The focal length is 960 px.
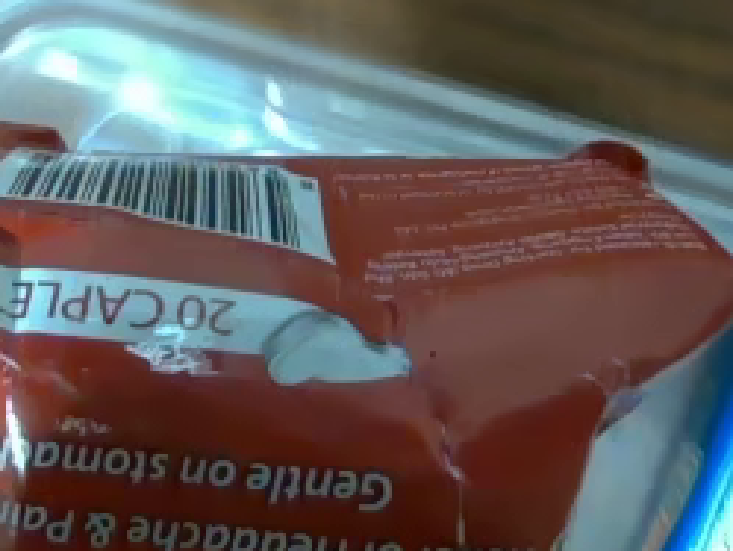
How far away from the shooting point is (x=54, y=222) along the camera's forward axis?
73 mm

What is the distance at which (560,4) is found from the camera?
208 millimetres

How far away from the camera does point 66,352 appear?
67 millimetres

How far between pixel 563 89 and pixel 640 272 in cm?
13.5

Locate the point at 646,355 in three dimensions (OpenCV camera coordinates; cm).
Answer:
(2.2, 0.6, 7.8)

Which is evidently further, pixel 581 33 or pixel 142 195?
pixel 581 33

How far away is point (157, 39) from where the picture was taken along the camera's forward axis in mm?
222

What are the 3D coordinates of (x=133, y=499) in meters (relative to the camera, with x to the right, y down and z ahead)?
(-0.017, 0.016, 0.068)

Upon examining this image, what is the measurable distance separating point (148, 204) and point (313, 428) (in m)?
0.02

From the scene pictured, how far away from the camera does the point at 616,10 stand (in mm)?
206

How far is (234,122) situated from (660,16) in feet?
0.31

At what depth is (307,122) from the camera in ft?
0.71

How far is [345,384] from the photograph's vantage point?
69 millimetres

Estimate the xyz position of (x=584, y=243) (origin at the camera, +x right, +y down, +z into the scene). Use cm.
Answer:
(1.8, -0.3, 8.2)

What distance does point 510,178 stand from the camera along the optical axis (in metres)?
0.09

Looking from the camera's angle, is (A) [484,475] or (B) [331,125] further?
(B) [331,125]

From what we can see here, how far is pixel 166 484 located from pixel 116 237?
0.02 meters

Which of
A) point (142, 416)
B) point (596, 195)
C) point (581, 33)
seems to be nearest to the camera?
point (142, 416)

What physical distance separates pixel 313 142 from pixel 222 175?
135 mm

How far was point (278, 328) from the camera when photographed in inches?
2.72

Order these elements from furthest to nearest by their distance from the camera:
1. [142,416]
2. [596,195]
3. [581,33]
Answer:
1. [581,33]
2. [596,195]
3. [142,416]

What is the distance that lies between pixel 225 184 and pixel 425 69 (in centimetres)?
13.8
